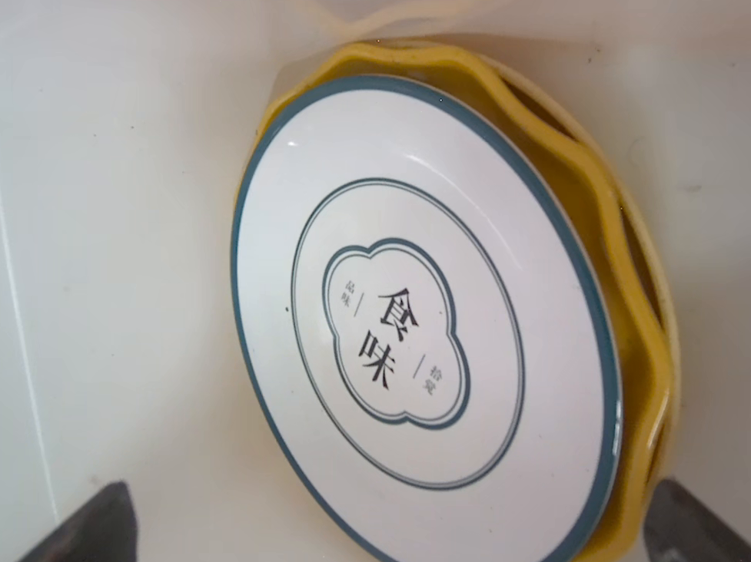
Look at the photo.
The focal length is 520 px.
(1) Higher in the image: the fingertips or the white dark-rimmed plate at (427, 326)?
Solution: The white dark-rimmed plate at (427, 326).
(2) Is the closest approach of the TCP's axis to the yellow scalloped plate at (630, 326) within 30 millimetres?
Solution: No.
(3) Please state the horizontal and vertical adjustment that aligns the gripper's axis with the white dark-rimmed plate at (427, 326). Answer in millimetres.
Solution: Right 17 millimetres / down 32 millimetres.
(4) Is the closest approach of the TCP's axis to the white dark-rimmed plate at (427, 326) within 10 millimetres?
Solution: No.
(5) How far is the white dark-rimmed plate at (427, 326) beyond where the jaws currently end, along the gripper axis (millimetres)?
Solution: 91 millimetres.
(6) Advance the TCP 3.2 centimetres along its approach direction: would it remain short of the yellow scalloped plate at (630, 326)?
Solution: Yes.
